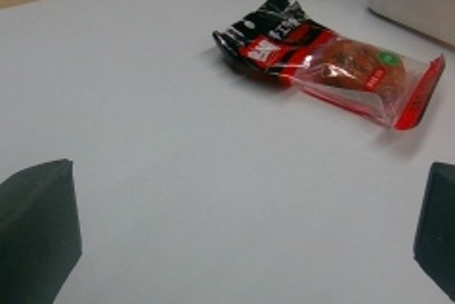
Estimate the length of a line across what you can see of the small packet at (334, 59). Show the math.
Actual span ≈ 15.1 cm
Endpoints: (241, 20), (429, 100)
Span in the image = √((429 − 241)² + (100 − 20)²) = 204 px
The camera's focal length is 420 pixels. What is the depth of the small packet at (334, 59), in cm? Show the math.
Distance = focal length × actual span / span in the image = 420 × 15.1 / 204 = 31.1 cm
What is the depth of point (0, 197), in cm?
7.5
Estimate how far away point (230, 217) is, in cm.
20.7
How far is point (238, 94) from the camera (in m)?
0.282
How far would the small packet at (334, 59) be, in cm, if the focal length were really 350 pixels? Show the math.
Distance = focal length × actual span / span in the image = 350 × 15.1 / 204 = 25.9 cm
